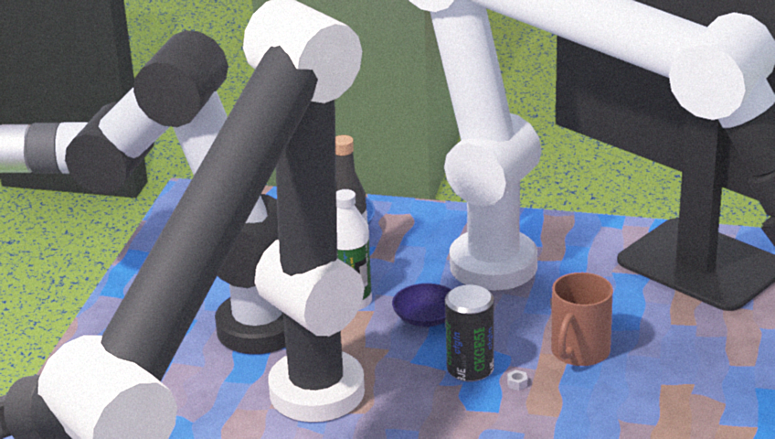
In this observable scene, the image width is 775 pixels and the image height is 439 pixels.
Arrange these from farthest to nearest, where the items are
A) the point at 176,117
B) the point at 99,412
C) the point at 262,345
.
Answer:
the point at 262,345, the point at 176,117, the point at 99,412

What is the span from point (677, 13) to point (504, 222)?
1.294 ft

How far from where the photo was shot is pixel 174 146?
14.087 feet

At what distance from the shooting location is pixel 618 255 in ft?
8.035

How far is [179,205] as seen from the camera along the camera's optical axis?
5.735 feet

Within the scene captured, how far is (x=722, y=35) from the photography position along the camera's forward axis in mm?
2017

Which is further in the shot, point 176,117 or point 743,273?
point 743,273

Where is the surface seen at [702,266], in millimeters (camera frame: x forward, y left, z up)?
(2394, -473, -71)

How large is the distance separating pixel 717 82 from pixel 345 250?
60.4cm

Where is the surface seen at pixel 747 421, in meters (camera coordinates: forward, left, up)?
(2.109, -0.476, -0.267)

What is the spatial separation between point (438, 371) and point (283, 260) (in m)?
0.311

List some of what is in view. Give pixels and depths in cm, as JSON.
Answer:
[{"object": "bowl", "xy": [421, 304], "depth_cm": 236.4}, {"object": "mug", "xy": [581, 318], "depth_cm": 218.5}]

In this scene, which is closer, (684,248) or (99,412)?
(99,412)

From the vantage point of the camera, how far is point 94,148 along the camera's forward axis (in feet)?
7.356

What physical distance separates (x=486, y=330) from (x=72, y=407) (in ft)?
2.424

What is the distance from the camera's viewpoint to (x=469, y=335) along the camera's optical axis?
215.9cm

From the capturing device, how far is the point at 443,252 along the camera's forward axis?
249.2 cm

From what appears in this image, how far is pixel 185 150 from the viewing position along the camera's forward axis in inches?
85.28
